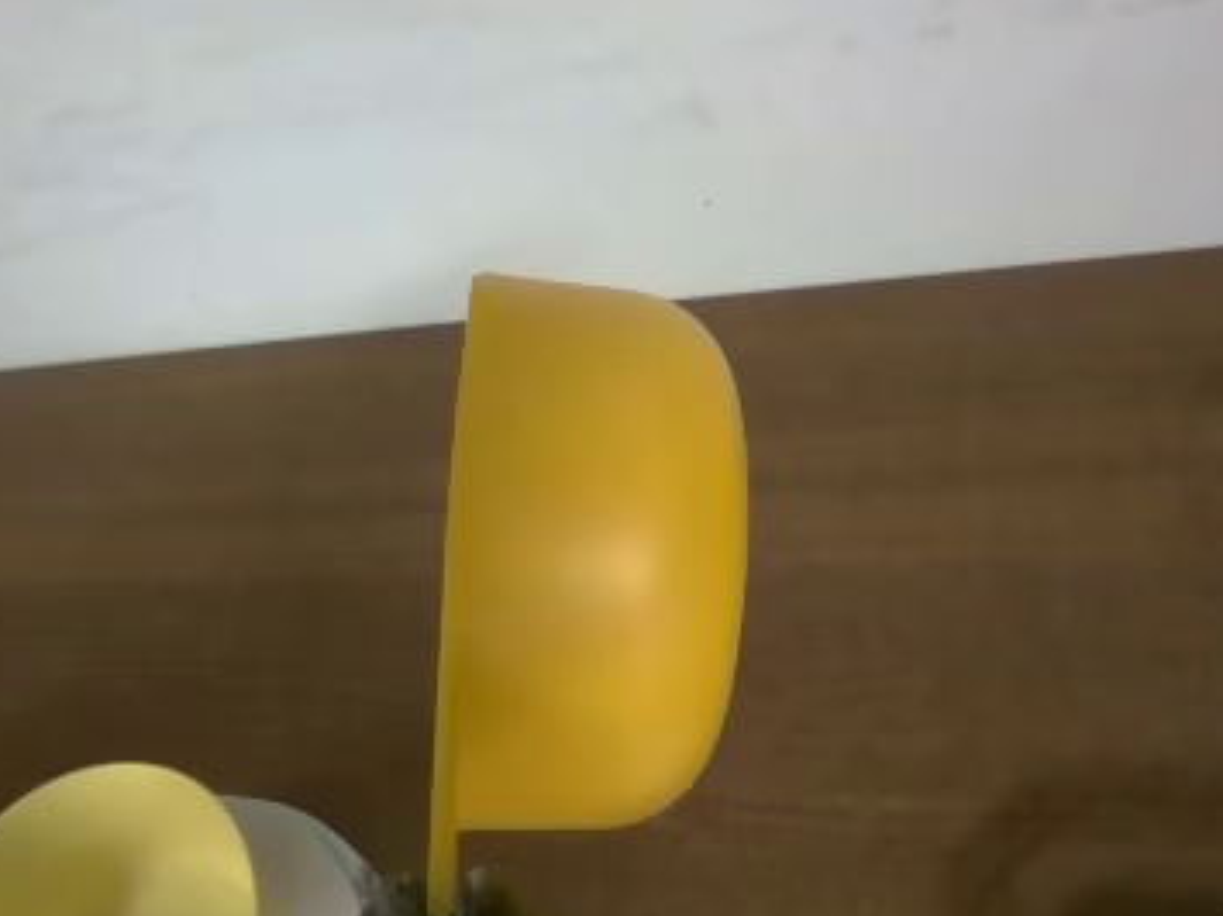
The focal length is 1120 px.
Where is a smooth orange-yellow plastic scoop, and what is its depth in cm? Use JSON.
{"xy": [597, 470], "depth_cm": 10.0}
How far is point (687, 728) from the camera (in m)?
0.10
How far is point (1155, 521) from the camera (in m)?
0.39
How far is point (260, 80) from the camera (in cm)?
46.5
